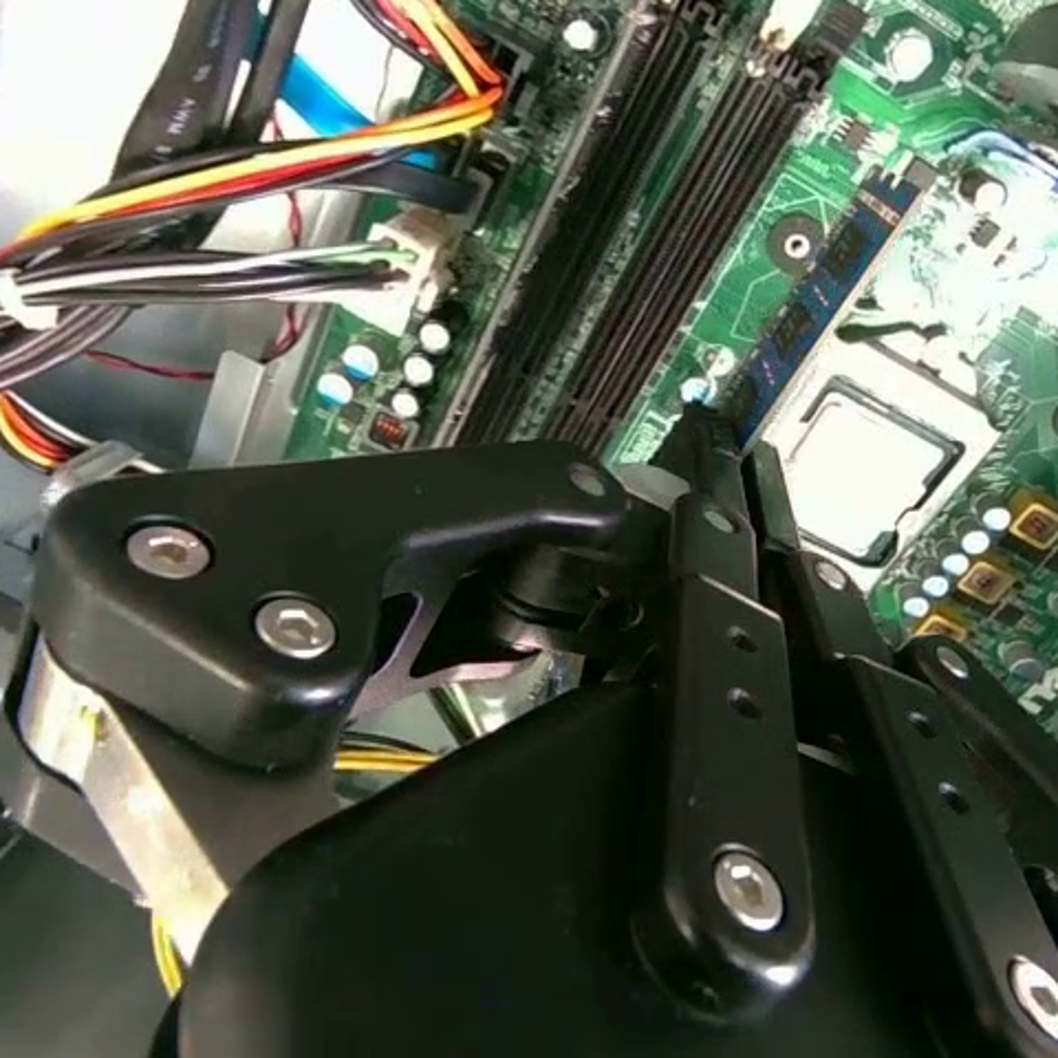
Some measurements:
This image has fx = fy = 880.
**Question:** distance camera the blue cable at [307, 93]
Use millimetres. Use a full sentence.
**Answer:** The range from the camera to the blue cable at [307, 93] is 134 mm.

